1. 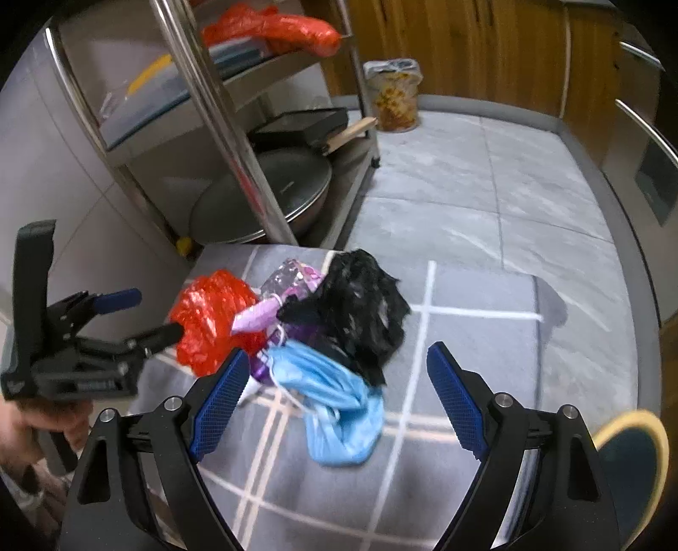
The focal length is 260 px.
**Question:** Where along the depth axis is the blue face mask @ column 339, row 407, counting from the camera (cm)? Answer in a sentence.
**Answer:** The camera sees the blue face mask @ column 339, row 407 at a depth of 18.6 cm.

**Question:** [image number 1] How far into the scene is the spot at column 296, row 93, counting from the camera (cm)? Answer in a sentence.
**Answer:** Seen from the camera, the spot at column 296, row 93 lies at a depth of 89.3 cm.

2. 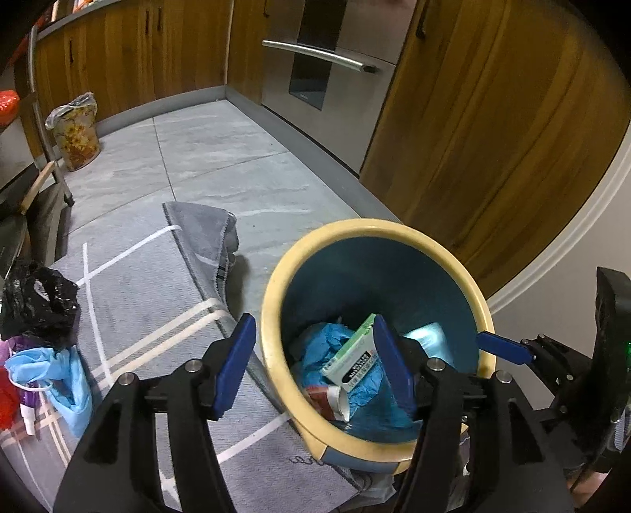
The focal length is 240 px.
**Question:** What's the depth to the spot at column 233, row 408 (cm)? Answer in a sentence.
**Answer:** Looking through the camera, the spot at column 233, row 408 is about 16.8 cm away.

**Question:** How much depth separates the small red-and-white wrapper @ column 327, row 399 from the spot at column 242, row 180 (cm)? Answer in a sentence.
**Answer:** The distance from the camera to the spot at column 242, row 180 exceeds that to the small red-and-white wrapper @ column 327, row 399 by 39.5 cm.

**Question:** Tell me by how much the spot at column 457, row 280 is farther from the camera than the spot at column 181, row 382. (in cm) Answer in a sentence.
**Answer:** The extra depth of the spot at column 457, row 280 over the spot at column 181, row 382 is 20.5 cm.

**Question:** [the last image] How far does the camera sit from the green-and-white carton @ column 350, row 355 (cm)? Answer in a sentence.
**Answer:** The green-and-white carton @ column 350, row 355 appears at a camera distance of 34.9 cm.

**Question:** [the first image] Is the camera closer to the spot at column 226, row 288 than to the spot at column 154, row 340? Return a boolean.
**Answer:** false

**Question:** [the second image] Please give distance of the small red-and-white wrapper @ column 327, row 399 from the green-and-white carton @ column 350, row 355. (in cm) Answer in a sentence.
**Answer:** The straight-line distance between the small red-and-white wrapper @ column 327, row 399 and the green-and-white carton @ column 350, row 355 is 7.8 cm.

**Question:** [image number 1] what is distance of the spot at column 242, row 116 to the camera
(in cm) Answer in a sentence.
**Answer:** The z-distance from the camera to the spot at column 242, row 116 is 68.7 cm.

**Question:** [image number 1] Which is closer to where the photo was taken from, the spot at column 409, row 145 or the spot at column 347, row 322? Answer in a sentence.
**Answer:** Of the spot at column 409, row 145 and the spot at column 347, row 322, the one in front from the camera's view is the spot at column 347, row 322.

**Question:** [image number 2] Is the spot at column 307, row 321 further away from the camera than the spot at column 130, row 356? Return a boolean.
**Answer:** true

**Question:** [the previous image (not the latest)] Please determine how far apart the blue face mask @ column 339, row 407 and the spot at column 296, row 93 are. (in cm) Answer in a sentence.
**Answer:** The distance of the blue face mask @ column 339, row 407 from the spot at column 296, row 93 is about 115.5 cm.

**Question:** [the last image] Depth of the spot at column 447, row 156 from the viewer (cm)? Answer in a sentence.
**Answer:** The distance from the camera to the spot at column 447, row 156 comes out to 38.5 cm.

